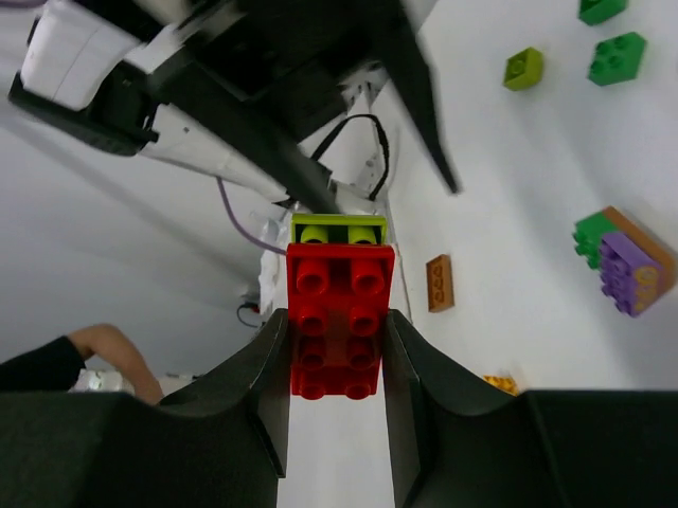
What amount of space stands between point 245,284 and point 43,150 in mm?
717

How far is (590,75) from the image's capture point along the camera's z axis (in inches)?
13.87

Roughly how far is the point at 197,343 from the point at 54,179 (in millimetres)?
878

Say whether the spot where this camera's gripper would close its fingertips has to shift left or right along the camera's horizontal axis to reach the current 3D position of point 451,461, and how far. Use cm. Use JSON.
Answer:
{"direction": "right", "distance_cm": 1.8}

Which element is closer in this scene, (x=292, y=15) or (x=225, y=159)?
(x=292, y=15)

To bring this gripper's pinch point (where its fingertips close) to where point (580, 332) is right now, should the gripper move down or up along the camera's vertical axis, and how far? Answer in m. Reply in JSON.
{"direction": "down", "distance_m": 0.037}

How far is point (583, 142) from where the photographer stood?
1.205 feet

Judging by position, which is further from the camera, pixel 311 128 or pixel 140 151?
pixel 140 151

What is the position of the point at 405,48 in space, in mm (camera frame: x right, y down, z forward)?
(25, -89, 174)

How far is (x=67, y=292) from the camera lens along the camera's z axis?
1.39 m

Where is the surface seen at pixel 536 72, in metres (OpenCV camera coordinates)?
(0.194, -0.191, 0.422)

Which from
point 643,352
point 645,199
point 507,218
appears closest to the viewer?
point 643,352

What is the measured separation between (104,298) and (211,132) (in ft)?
4.91

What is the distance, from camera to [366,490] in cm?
52.7

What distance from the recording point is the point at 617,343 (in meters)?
0.30

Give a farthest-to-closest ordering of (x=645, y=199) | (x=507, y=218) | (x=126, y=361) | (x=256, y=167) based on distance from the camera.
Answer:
(x=126, y=361) > (x=507, y=218) > (x=645, y=199) > (x=256, y=167)

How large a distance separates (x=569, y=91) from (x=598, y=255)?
0.19m

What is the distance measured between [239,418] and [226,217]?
124.0cm

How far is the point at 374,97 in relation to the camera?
32.88 inches

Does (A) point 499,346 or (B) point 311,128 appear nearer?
(B) point 311,128

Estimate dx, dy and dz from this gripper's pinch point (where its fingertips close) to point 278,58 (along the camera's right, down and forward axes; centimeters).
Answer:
(-2.9, -11.3, 4.0)

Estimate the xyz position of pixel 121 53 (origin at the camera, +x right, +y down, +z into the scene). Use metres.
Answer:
(-0.173, -0.158, 0.316)

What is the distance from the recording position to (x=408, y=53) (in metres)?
0.17

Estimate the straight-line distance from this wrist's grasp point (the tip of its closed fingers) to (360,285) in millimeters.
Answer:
27

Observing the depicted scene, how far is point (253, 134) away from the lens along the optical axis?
188 mm

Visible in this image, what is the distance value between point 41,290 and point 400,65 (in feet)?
5.17

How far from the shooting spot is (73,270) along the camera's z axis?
1320 millimetres
